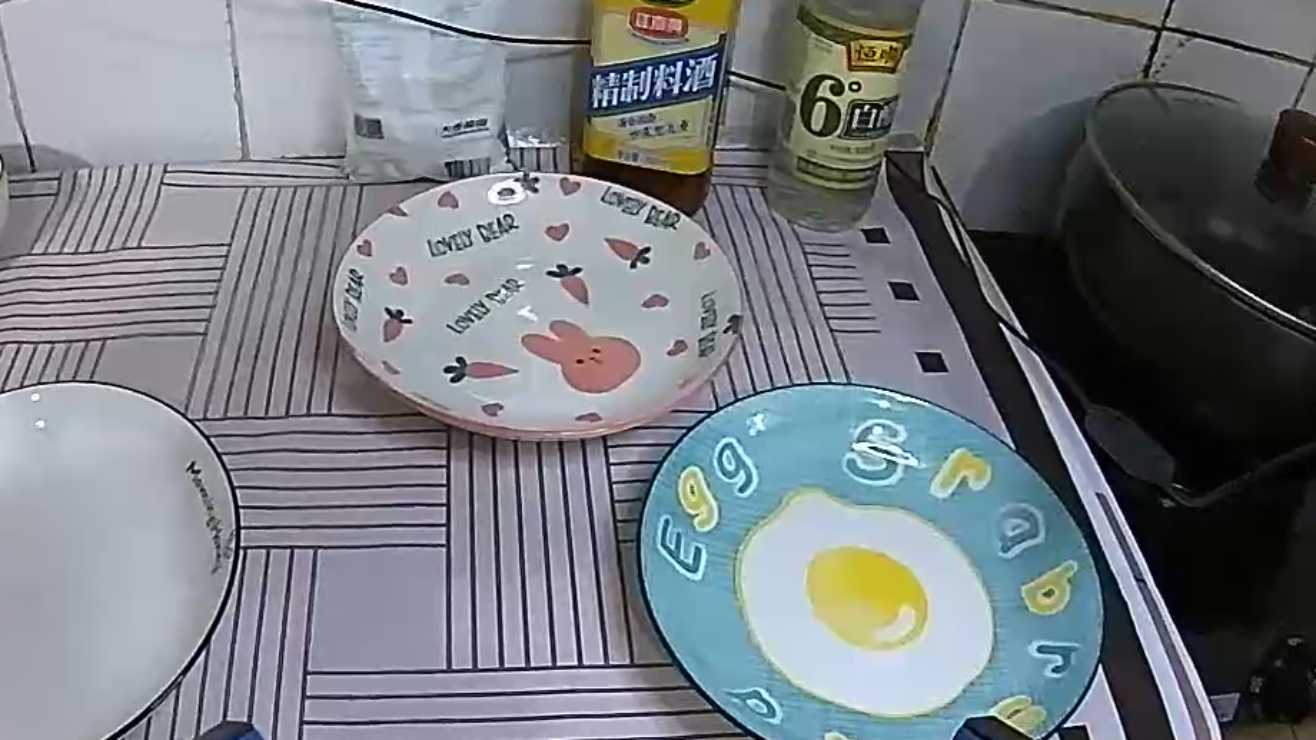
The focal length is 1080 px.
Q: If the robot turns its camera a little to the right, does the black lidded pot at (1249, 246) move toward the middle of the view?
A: yes
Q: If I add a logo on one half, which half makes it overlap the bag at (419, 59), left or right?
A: left
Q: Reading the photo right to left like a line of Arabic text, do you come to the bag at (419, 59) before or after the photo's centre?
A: after
